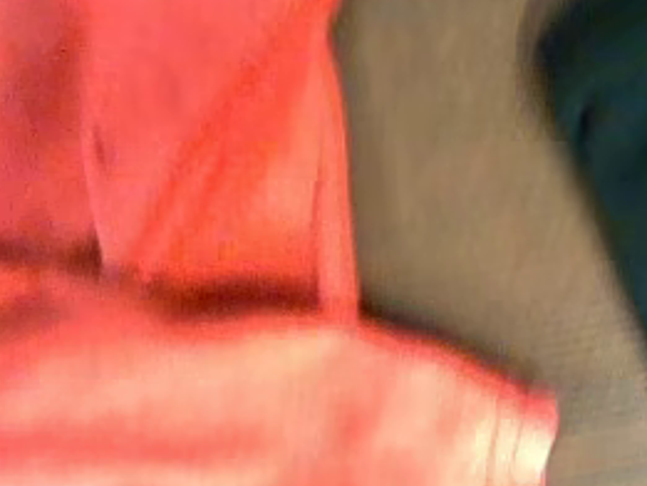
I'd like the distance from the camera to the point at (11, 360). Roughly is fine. That's 9 inches.
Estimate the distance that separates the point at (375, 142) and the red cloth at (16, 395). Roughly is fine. About 5 inches apart.
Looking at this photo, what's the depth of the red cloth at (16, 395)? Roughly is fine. Depth: 9 inches.
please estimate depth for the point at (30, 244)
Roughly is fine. About 9 inches.
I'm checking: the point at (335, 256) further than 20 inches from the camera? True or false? False.
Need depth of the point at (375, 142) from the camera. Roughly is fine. The depth is 9 inches.
